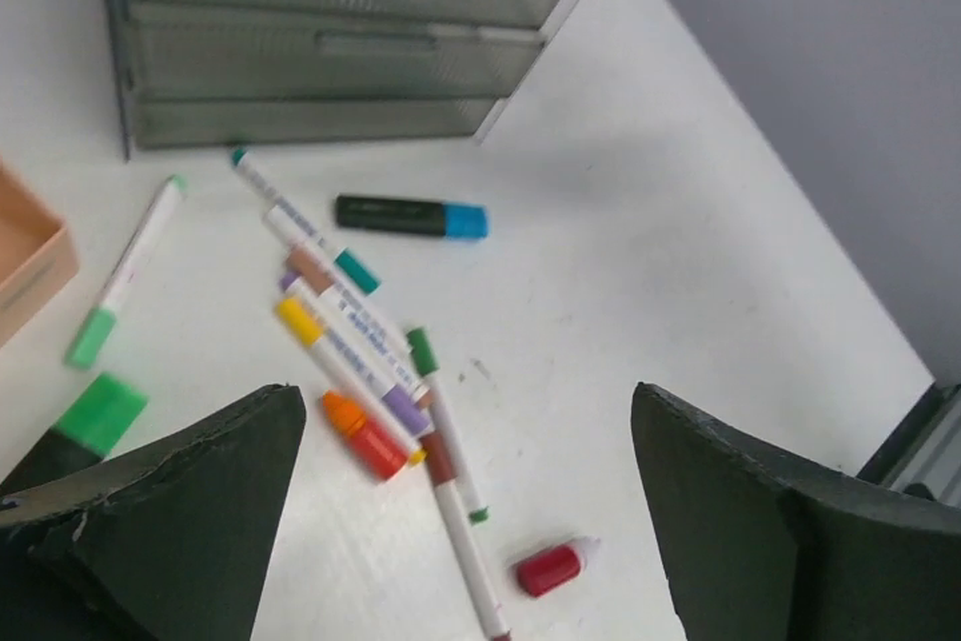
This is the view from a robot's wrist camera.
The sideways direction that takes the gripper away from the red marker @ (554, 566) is left.
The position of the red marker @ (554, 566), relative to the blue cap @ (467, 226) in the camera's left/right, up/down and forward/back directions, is 50 mm to the right, 206 mm down and 72 mm back.
